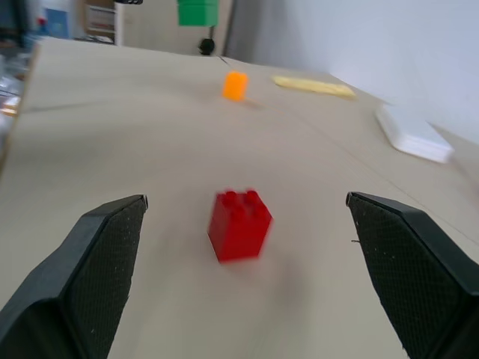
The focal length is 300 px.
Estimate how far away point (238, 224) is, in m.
0.185
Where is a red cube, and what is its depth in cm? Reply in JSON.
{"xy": [242, 220], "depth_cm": 18.6}
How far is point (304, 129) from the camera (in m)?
0.460
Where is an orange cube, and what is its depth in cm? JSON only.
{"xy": [236, 80], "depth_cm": 49.8}
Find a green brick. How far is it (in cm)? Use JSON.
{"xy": [191, 15], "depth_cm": 33.6}
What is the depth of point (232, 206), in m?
0.193
